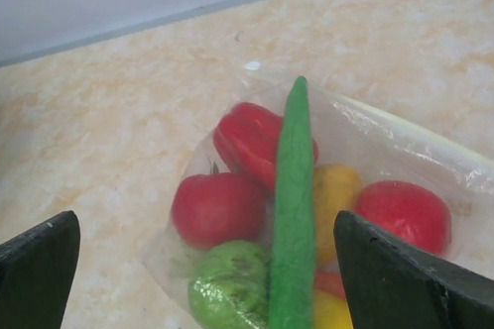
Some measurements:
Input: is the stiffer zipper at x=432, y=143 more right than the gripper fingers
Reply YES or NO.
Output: YES
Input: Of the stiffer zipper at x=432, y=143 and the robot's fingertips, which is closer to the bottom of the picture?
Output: the robot's fingertips
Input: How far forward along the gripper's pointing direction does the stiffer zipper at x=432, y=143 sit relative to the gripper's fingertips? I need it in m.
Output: 0.18m
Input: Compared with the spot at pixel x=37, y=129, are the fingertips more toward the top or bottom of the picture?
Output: bottom
